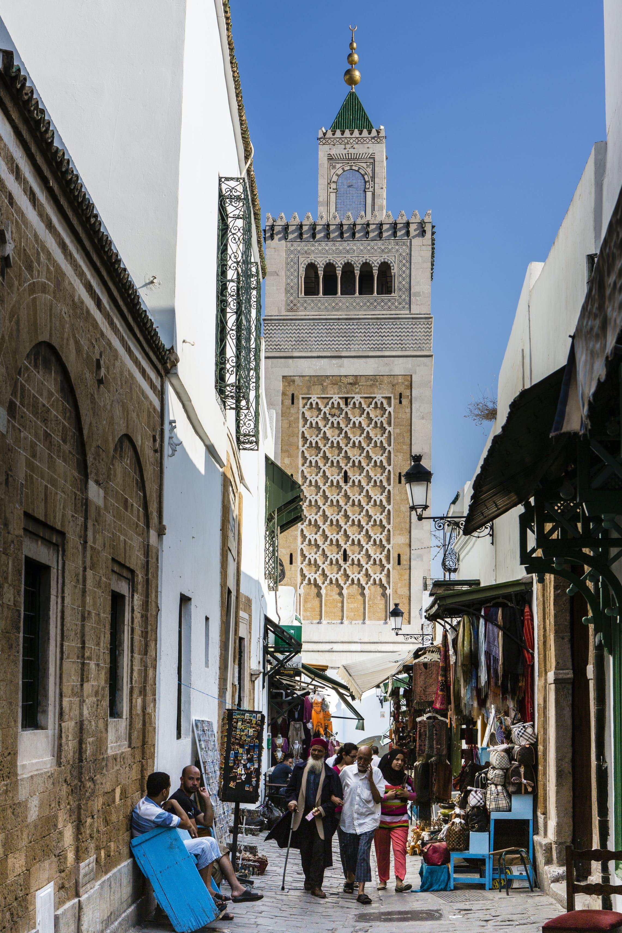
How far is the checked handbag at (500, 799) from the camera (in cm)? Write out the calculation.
Opposite edges: (498, 785), (498, 811)
True size: about 22.9 cm
Apparent size = 811 - 785 = 26 px
Focal length: about 1100 px
Depth = focal length * true size / apparent size = 1100 * 22.9 / 26 = 968.8 cm
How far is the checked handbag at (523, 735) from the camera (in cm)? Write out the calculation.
Opposite edges: (511, 734), (536, 734)
True size: about 22.4 cm
Apparent size = 536 - 511 = 25 px
Depth = focal length * true size / apparent size = 1100 * 22.4 / 25 = 985.6 cm
